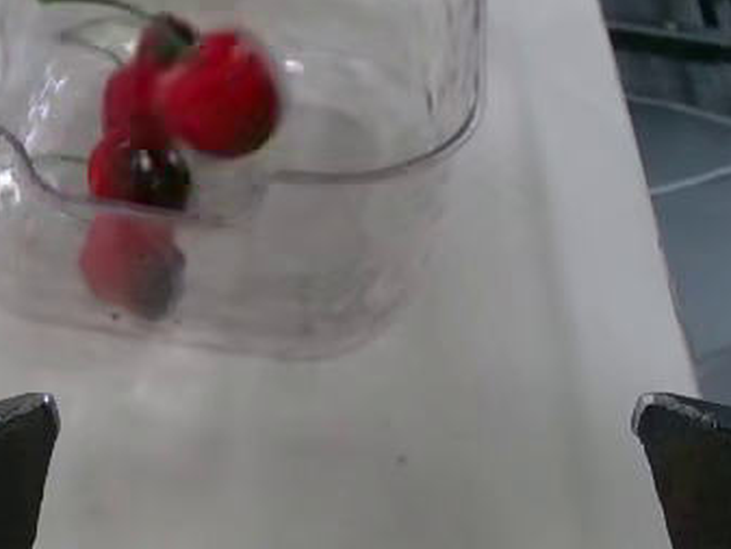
Operator: Is the spot at x=139, y=131 less than 0.1 m out from the lens?
Robot: no
Operator: how far away is the spot at x=432, y=380 from the camera in this shot
Robot: About 0.244 m from the camera.
Operator: Give me the direct distance from the spot at x=458, y=244 to the spot at x=432, y=380.
Robot: 0.057 m or so.
Operator: distance from camera to the spot at x=237, y=113?
Robot: 0.200 m or so.
